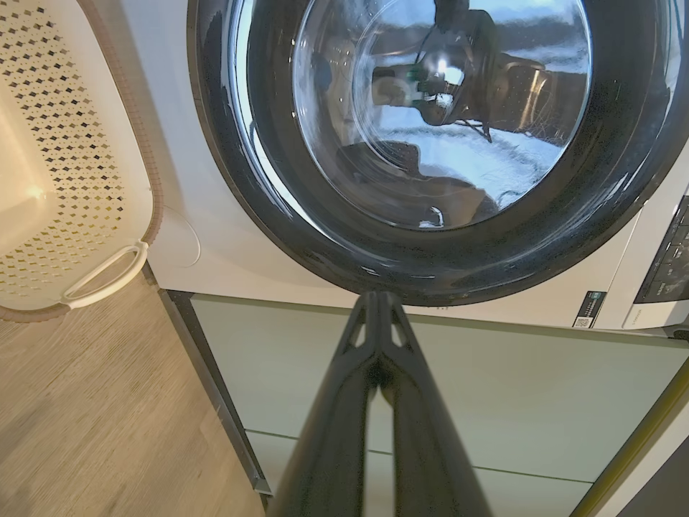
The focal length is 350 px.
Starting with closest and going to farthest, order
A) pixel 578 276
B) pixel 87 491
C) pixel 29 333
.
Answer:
pixel 578 276 < pixel 29 333 < pixel 87 491

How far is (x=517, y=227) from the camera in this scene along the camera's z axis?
37.0cm

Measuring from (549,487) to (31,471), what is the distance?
33.10 inches

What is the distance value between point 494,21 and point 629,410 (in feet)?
1.85

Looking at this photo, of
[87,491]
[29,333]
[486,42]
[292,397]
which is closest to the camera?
[486,42]

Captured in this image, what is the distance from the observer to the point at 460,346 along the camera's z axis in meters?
0.51

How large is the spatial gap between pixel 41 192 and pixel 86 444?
36.6 cm

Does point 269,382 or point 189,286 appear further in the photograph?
point 269,382

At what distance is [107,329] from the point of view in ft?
1.86

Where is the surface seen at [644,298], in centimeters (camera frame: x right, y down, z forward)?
(36.4, 4.9, 38.8)

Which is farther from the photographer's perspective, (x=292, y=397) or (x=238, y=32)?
(x=292, y=397)

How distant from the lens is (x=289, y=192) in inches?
16.34

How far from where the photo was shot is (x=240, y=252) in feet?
1.72

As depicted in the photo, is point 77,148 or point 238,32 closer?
point 238,32

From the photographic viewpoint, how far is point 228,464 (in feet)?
3.06

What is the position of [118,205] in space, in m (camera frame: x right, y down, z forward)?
(-0.276, -0.064, 0.449)

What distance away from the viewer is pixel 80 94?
394 mm

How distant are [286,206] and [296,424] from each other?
1.766 ft

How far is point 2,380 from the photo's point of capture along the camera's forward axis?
429 mm

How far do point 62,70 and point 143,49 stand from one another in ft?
0.28

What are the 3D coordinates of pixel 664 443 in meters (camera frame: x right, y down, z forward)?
(0.487, 0.284, 0.476)

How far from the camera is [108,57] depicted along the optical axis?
1.213 ft

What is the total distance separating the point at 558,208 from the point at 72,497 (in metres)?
0.75
